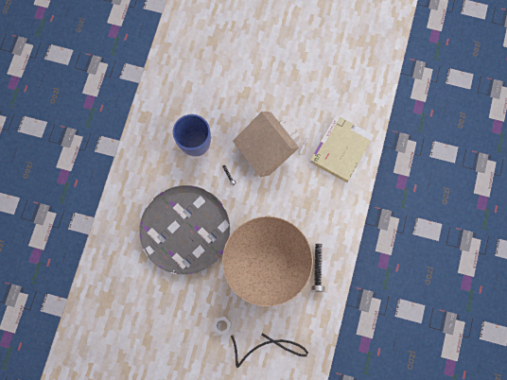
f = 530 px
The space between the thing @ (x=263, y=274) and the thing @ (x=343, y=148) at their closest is 15cm.
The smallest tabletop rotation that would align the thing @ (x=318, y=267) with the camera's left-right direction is 87 degrees.
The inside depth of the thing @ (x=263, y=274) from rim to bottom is 8cm.
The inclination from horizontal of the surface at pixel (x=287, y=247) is 42 degrees.
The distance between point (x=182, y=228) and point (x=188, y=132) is 20cm.
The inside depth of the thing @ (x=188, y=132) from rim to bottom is 7cm.
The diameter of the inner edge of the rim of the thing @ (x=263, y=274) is 17cm.
